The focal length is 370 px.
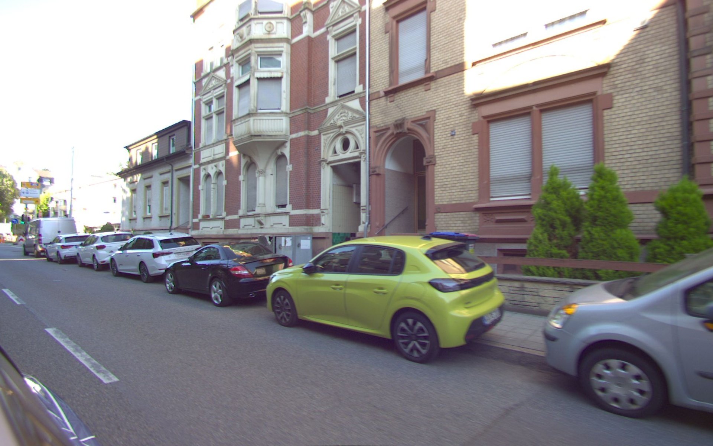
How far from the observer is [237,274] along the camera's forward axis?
24.6 ft

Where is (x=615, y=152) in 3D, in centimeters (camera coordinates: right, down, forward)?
(553, -140, 775)

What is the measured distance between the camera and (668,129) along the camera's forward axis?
7.18 m

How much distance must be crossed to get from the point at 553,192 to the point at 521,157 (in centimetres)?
112

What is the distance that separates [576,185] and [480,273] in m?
4.03

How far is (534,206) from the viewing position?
28.6 feet

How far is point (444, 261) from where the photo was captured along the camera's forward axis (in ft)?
14.6

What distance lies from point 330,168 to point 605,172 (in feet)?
27.7

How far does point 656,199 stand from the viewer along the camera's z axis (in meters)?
7.26

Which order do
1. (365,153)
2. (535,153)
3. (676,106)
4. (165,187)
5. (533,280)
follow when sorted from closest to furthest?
(533,280) → (676,106) → (535,153) → (365,153) → (165,187)

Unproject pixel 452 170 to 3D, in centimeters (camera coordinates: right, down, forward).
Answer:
(280, -138, 1019)

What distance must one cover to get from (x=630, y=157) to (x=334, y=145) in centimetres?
872

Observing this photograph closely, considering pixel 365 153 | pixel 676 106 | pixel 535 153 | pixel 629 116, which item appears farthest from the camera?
pixel 365 153

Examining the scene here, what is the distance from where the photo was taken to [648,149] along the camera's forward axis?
7387 millimetres

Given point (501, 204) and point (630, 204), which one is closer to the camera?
point (630, 204)

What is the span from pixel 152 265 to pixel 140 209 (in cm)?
1708

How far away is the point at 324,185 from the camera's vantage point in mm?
13581

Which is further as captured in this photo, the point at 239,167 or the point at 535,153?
the point at 239,167

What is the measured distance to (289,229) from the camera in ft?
47.1

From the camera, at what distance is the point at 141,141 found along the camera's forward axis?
85.9 feet

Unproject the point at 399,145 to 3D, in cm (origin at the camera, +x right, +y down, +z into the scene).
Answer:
(167, -256, 1288)

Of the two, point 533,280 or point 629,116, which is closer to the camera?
point 533,280

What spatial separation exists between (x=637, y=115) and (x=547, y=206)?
260 cm
